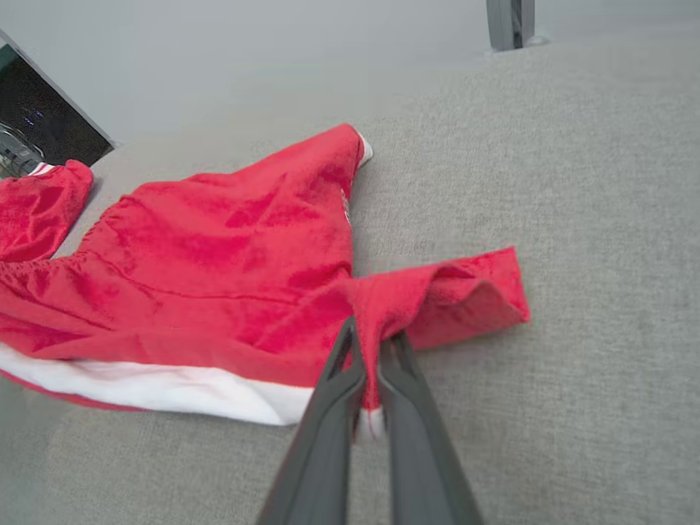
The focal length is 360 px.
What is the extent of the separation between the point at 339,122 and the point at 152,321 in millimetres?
226

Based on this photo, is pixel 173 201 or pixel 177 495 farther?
pixel 173 201

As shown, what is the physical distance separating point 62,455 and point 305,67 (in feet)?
2.215

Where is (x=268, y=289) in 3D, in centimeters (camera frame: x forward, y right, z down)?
(18.4, -4.1, 1.4)

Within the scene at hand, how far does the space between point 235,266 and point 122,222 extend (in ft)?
0.328

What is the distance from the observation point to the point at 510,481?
0.394 ft

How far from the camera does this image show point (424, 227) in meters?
0.209

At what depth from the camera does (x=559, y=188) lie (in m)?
0.191

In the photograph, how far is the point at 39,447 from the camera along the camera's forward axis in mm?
239

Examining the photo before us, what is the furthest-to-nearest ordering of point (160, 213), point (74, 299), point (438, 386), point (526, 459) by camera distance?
point (160, 213) → point (74, 299) → point (438, 386) → point (526, 459)

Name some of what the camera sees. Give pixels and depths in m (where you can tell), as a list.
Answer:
- shorts [230,241]: 0.208 m
- leg hem [440,299]

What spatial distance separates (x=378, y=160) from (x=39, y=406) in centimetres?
31.0

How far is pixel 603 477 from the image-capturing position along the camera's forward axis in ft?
0.361

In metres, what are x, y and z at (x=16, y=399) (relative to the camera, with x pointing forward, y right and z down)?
(0.280, -0.266, 0.109)

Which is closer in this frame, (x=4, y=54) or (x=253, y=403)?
(x=253, y=403)

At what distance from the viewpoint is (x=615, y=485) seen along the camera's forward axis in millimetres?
108

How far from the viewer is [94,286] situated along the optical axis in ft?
0.710

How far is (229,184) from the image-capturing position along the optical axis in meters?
0.241
